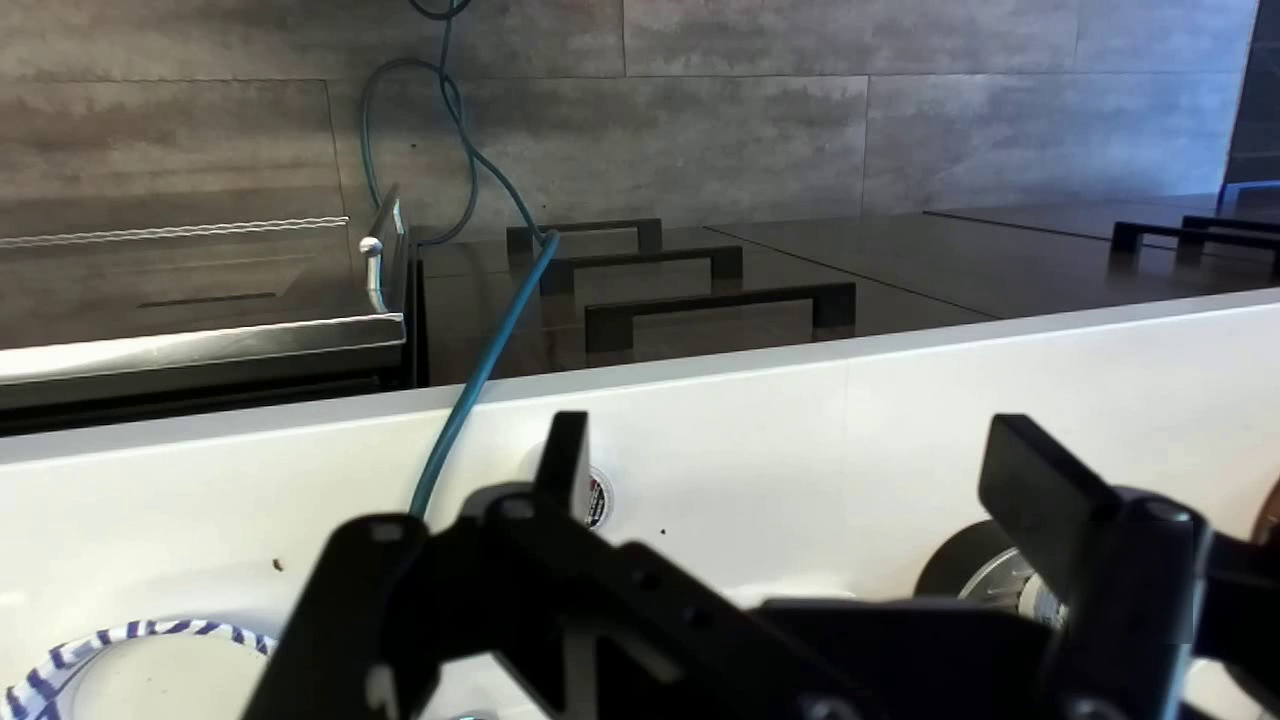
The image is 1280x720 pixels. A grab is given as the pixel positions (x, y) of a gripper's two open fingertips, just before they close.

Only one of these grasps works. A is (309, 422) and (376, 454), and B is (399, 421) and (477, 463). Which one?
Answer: B

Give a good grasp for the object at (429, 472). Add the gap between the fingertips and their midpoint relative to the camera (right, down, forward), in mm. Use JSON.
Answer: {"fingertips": [[414, 431], [465, 452]], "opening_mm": 30, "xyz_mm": [-110, 42, 395]}

